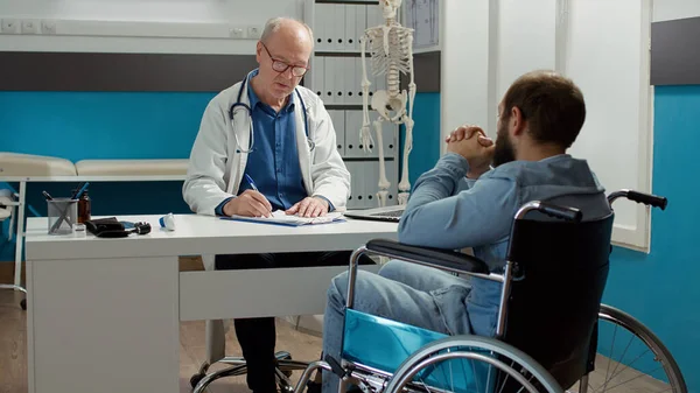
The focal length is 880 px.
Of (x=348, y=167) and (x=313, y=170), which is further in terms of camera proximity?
(x=348, y=167)

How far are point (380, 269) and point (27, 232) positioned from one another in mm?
836

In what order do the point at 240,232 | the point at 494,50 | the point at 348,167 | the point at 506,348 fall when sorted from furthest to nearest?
the point at 348,167
the point at 494,50
the point at 240,232
the point at 506,348

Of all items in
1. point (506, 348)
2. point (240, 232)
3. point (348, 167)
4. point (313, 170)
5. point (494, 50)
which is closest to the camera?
point (506, 348)

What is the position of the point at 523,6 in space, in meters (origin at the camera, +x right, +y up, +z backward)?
(0.77, 0.84, -3.89)

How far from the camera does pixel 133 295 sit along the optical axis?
1.98 m

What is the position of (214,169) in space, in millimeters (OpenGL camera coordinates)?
(-419, 83, -2707)

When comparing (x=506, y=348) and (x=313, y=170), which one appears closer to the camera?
(x=506, y=348)

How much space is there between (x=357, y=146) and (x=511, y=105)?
3.40 m

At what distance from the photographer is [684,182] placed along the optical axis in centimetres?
292

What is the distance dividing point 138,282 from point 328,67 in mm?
3230

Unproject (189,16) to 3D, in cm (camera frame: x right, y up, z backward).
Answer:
(-95, 106, -520)

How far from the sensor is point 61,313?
194cm

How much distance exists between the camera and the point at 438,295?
71.8 inches

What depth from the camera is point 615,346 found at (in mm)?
3334

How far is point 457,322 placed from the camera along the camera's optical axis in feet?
5.67

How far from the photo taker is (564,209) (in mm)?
1449

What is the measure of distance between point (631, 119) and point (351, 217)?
1.32 meters

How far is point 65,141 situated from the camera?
507 centimetres

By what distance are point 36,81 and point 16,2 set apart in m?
0.44

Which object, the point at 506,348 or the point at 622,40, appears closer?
the point at 506,348

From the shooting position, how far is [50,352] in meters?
1.94

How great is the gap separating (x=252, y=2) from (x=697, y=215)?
10.6 feet
